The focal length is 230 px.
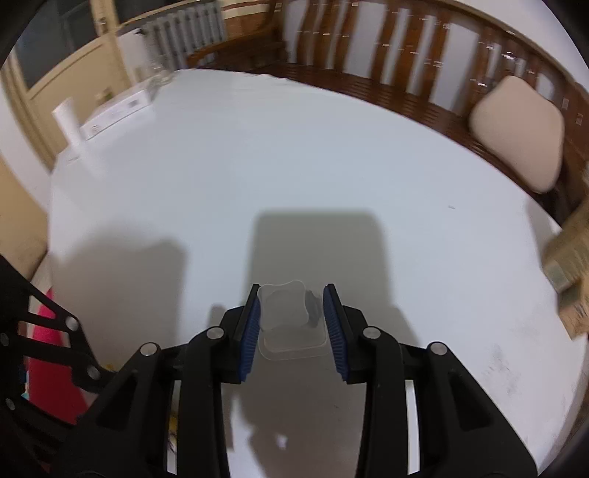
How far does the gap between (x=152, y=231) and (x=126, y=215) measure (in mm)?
54

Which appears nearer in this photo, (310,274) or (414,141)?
(310,274)

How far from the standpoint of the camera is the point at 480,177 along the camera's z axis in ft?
0.63

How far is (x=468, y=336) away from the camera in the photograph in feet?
0.37

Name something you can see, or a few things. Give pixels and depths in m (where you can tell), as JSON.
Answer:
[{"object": "plastic cup", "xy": [285, 316], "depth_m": 0.122}, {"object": "cushion", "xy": [519, 132]}]

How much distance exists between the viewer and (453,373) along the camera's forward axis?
0.150 ft

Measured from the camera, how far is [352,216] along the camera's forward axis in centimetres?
17.1

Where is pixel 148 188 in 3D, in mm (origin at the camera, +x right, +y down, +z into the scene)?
(-161, -52, 208)

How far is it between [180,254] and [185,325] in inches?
2.26

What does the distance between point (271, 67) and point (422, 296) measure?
1.37m

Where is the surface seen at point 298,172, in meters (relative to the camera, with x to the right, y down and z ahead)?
(0.003, -0.058, 0.200)

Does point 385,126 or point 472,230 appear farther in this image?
point 385,126

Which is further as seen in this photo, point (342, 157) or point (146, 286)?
point (342, 157)

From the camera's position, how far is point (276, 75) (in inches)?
37.20

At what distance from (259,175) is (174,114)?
0.819 feet

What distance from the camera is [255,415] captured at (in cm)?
10.1

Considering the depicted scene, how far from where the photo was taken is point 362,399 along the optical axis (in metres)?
0.10

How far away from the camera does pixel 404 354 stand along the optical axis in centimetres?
6.2
